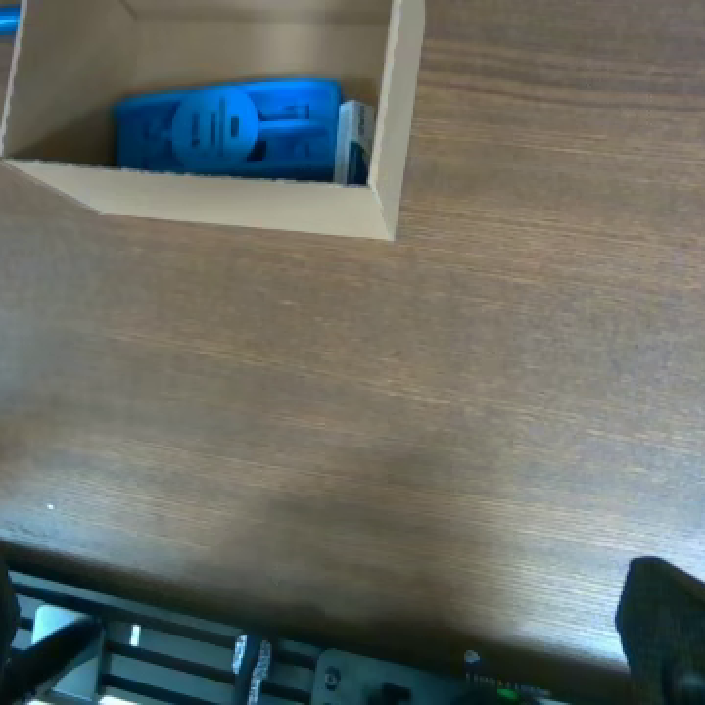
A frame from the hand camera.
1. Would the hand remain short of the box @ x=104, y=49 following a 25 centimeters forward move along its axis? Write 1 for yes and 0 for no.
1
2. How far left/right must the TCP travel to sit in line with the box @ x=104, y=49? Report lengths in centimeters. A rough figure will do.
Roughly 14 centimeters left.
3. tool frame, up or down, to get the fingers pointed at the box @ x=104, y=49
Move up.
